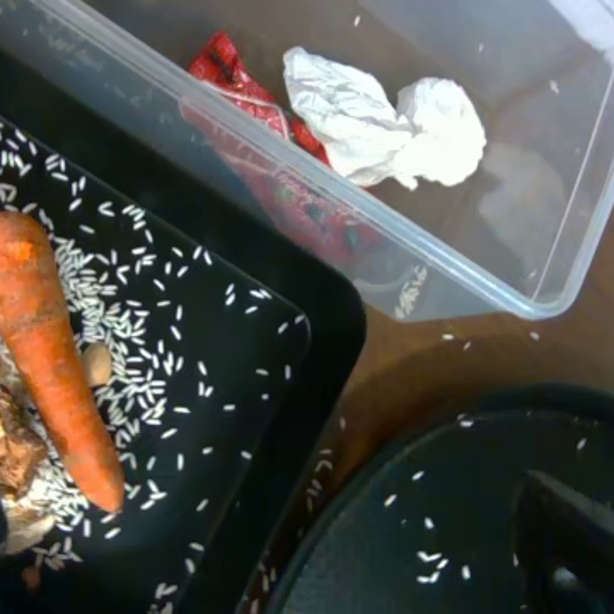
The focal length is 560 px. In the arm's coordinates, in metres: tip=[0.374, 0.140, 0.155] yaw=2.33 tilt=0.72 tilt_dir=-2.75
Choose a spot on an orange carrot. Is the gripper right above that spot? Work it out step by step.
Orange carrot: pixel (16, 273)
Where the gripper would land: (149, 453)
Offset right in the picture ≈ -0.058 m
Offset up in the picture ≈ 0.070 m
Picture right, in the arm's axes = (cos(yaw), sin(yaw)) = (cos(2.33), sin(2.33)) = (-0.688, 0.725)
Picture up, in the arm's axes = (-sin(yaw), cos(yaw)) = (-0.725, -0.688)
Move = offset right × picture right + offset up × picture up = -0.058 × (-0.688, 0.725) + 0.070 × (-0.725, -0.688) = (-0.011, -0.090) m
New position = tip + move = (0.374, 0.140) + (-0.011, -0.090) = (0.363, 0.050) m
Length of the move = √((-0.011)² + (-0.090)²) = 0.091 m
Lined up (within 0.02 m)? 0.091 ≥ 0.02, so no
